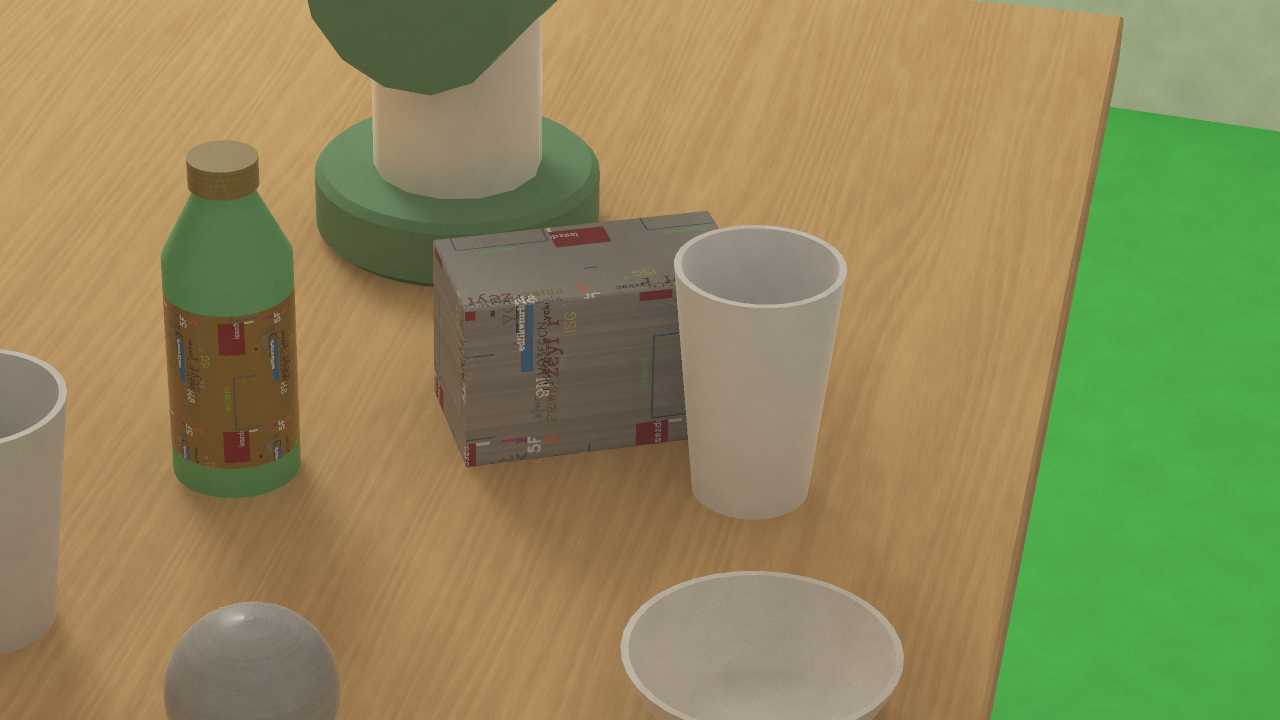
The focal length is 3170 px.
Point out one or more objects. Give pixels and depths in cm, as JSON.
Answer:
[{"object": "box", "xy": [561, 337], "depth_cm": 137.9}]

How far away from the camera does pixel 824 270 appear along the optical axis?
4.443 ft

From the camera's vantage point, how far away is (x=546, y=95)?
1729 mm

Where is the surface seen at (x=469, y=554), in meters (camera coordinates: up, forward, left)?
(-0.082, 1.341, 0.072)

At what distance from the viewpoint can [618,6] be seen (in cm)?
183.3

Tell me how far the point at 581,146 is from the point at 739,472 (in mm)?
297

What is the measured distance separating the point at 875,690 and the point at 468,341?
253mm

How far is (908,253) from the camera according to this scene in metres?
1.581

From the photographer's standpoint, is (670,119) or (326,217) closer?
(326,217)

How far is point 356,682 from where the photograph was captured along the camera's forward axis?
49.64 inches

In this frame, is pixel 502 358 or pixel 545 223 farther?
pixel 545 223

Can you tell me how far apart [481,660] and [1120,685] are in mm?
1574

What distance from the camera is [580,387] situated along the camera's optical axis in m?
1.395

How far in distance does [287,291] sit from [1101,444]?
6.133ft

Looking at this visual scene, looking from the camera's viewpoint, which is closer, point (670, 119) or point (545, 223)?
point (545, 223)

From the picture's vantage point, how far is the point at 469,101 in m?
1.520

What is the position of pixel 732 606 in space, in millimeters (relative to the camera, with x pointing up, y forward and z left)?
(-99, 1275, -37)

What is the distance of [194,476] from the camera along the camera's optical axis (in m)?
1.375
